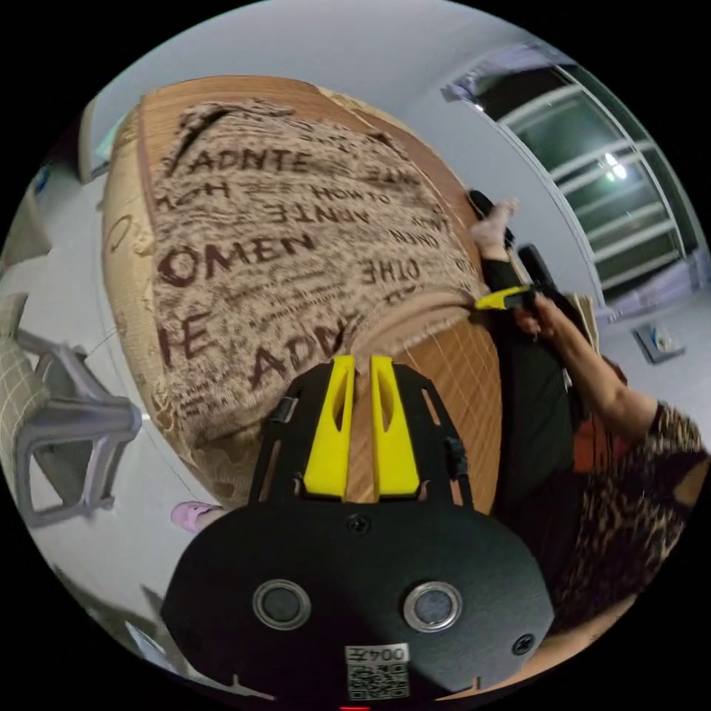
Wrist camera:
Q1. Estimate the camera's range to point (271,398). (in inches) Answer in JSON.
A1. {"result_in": 7.0}

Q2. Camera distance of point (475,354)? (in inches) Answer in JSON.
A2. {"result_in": 16.9}

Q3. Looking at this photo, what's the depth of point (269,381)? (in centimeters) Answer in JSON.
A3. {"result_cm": 18.2}

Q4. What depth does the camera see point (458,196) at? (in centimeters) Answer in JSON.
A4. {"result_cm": 76.7}

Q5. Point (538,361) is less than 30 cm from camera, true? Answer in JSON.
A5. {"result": false}

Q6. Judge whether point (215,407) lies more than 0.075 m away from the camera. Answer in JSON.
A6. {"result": true}

